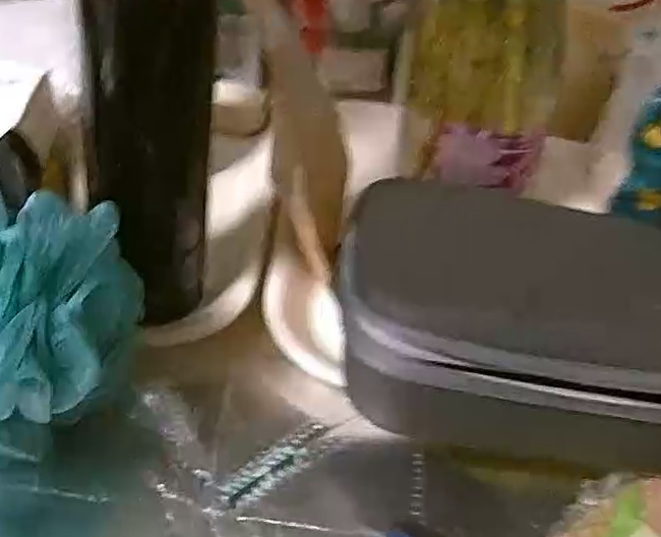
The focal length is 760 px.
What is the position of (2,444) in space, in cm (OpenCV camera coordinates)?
(-13.7, 7.4, 29.4)

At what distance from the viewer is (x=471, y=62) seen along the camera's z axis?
466mm

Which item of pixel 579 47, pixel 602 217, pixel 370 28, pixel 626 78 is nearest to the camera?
pixel 602 217

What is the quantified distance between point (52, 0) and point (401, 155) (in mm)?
279

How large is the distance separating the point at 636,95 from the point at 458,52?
0.425 feet

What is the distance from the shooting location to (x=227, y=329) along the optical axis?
1.327 feet

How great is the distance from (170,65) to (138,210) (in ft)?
0.249

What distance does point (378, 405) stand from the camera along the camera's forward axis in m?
0.322

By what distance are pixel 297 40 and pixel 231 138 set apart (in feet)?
0.563

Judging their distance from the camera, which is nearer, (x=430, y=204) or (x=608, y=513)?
(x=608, y=513)

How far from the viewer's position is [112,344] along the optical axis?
296mm

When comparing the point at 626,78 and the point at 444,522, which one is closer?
the point at 444,522

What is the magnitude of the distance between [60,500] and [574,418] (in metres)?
0.225

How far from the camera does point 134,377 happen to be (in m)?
0.369

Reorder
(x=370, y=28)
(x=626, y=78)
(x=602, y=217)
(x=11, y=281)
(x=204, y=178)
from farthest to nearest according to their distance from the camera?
1. (x=370, y=28)
2. (x=626, y=78)
3. (x=602, y=217)
4. (x=204, y=178)
5. (x=11, y=281)

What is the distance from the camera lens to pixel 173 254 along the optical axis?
1.233 ft

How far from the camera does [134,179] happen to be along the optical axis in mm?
345

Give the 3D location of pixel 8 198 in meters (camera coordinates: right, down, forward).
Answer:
(-0.125, -0.029, 0.282)

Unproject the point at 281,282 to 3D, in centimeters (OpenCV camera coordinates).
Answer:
(-2.7, 0.8, 41.7)

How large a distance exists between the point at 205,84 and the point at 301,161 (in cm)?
7.8

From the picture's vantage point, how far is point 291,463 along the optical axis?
34.5 centimetres

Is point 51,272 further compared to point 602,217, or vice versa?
point 602,217

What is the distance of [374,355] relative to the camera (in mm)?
311
